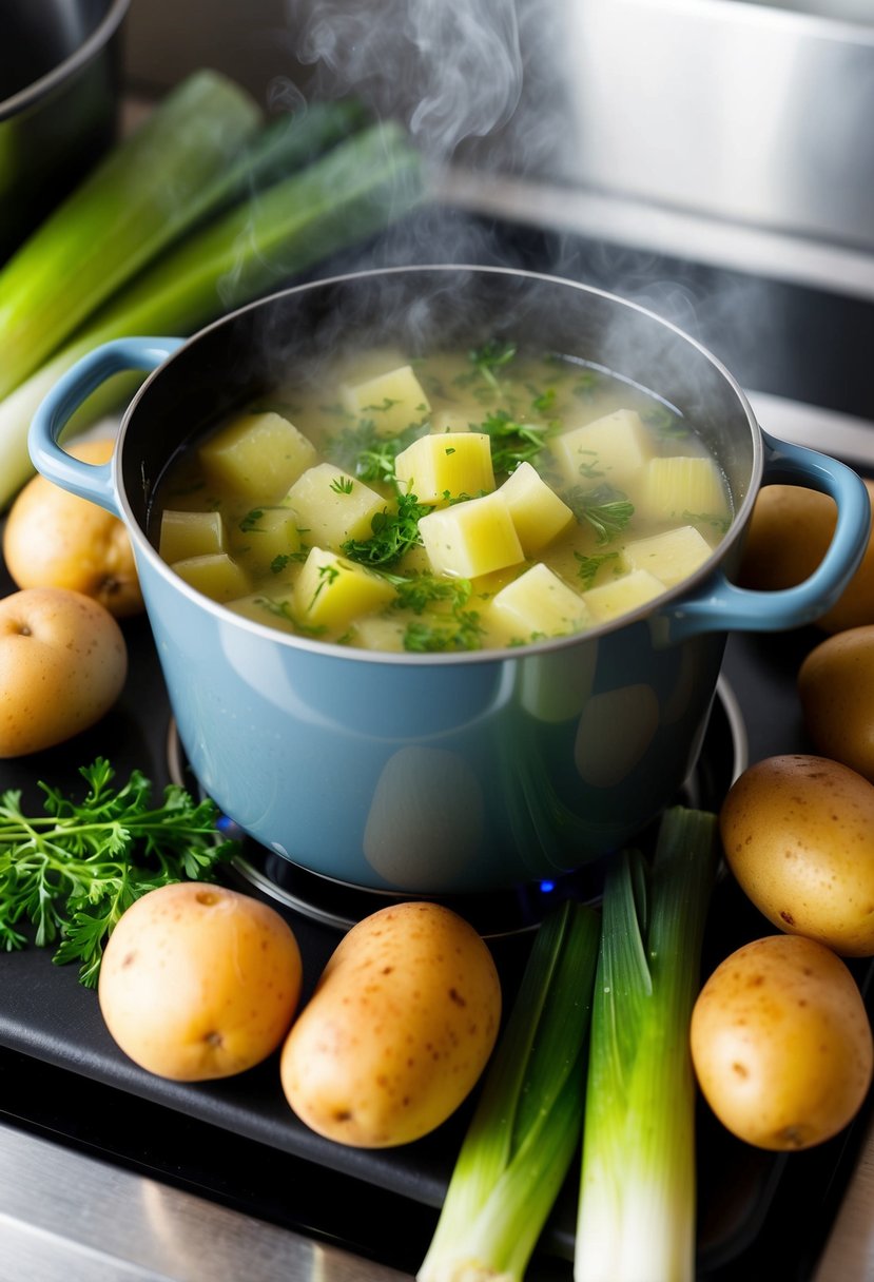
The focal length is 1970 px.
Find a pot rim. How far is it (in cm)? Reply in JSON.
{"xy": [486, 653], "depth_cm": 66.5}
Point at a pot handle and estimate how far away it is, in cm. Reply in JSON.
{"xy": [816, 586], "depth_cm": 69.7}
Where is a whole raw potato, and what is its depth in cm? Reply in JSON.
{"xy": [393, 1028], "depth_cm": 67.6}
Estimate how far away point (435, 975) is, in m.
0.693
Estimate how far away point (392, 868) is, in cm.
74.8
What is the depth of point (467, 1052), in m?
0.692
